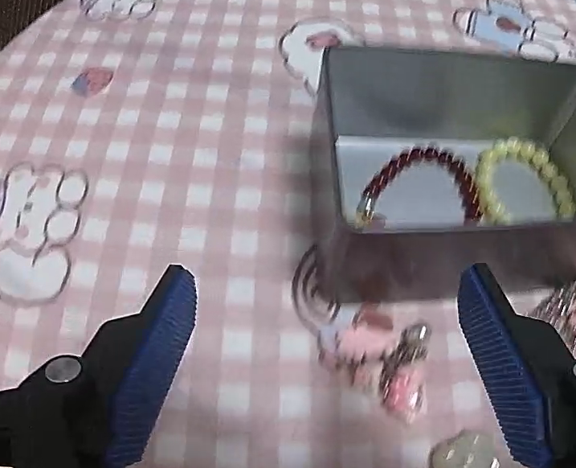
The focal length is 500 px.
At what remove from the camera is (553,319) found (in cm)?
21.3

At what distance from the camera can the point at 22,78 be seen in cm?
28.0

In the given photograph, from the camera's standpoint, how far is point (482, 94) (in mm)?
232

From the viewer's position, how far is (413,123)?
25.3 cm

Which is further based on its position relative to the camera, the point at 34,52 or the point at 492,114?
the point at 34,52

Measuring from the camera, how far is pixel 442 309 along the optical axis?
0.22 meters

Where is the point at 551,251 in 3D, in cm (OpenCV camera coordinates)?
(10.8, 1.0, 18.5)

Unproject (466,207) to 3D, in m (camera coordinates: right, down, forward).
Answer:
(0.091, -0.012, 0.243)

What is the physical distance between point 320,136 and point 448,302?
0.10 m

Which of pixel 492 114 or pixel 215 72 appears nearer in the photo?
pixel 492 114

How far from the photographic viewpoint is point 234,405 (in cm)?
19.5

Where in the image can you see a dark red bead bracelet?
(422,168)

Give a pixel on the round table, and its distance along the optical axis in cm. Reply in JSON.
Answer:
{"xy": [169, 124], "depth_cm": 26.7}

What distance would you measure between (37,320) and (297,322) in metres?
0.12

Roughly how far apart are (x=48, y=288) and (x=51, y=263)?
0.01 meters

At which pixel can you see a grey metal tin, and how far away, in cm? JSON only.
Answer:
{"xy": [490, 84], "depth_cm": 22.6}

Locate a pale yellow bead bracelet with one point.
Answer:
(530, 172)

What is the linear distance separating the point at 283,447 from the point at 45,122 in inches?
8.51

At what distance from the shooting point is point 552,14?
34.8 cm

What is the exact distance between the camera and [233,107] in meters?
0.28

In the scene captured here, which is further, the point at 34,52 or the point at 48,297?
the point at 34,52
